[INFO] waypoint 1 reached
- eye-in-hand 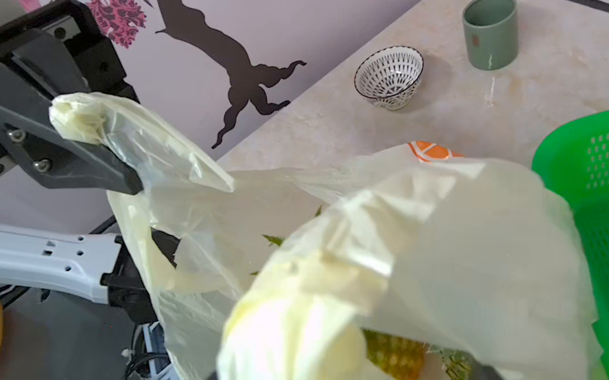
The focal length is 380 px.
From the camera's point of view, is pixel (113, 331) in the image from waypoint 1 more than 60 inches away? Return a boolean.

False

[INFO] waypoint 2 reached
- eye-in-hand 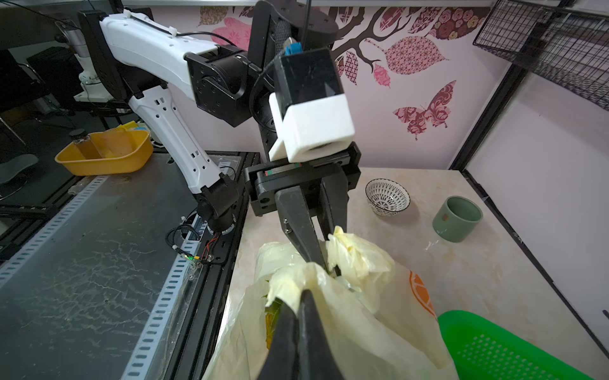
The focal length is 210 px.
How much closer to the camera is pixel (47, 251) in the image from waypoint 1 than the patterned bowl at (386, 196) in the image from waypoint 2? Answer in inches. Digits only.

6.4

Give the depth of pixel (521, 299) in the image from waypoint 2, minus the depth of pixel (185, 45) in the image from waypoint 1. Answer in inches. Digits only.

-9.6

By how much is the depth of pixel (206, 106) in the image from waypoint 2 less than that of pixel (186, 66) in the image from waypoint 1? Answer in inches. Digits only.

18.0

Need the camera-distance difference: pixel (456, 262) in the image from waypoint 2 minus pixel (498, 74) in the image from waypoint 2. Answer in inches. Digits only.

-3.3

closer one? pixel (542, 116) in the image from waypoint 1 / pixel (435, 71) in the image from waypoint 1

pixel (542, 116) in the image from waypoint 1

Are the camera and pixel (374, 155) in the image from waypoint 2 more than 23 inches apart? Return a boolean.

True

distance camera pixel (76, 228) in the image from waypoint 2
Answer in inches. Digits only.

21.7

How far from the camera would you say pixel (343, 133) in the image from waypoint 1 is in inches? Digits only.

25.7

